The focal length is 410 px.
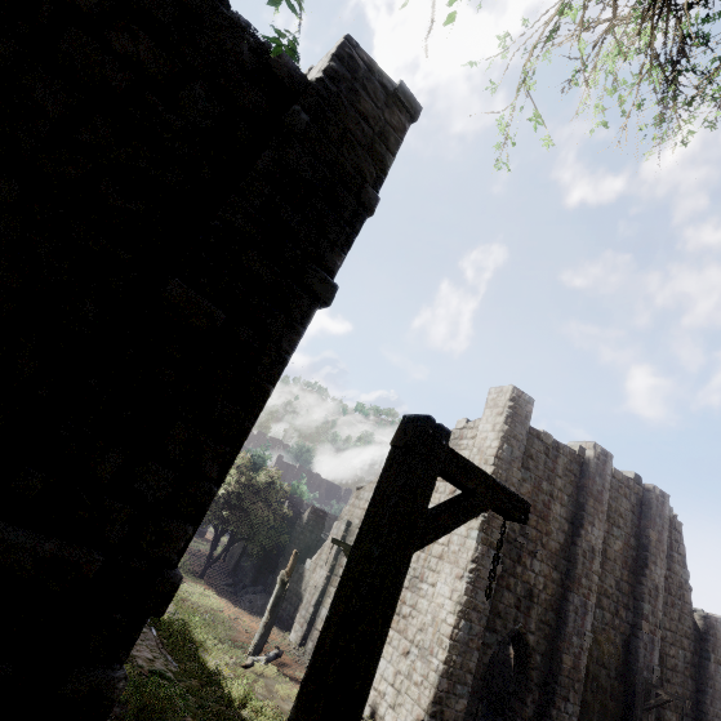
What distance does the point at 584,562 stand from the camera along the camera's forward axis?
1621cm

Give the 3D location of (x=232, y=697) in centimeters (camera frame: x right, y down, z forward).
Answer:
(-337, 889, 1132)

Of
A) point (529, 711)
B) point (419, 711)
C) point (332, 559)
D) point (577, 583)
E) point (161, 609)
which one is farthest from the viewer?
point (332, 559)

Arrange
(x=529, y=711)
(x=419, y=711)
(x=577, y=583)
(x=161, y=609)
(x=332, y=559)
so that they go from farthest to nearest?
(x=332, y=559), (x=577, y=583), (x=529, y=711), (x=419, y=711), (x=161, y=609)

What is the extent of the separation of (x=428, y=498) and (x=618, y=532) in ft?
64.0

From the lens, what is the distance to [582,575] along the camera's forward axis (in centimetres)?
1603

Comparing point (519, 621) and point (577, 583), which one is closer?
point (519, 621)

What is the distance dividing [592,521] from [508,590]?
15.8ft

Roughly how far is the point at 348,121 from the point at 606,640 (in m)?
20.5

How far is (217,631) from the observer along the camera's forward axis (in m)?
17.1

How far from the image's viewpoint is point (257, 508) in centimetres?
2499

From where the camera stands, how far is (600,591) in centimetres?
1685

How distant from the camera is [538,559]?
15.7 meters

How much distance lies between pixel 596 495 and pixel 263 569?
21973 millimetres

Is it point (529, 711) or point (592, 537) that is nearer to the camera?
point (529, 711)

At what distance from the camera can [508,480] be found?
15320 millimetres

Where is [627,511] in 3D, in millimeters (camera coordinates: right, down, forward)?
(11908, 6646, 18501)

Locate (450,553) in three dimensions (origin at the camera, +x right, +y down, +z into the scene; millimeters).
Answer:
(3225, 6800, 14852)

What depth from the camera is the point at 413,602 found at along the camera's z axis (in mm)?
15589

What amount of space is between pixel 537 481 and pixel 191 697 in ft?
43.2

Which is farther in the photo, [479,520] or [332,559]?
[332,559]

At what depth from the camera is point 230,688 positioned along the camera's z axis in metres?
11.6

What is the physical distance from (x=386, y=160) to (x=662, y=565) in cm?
2174
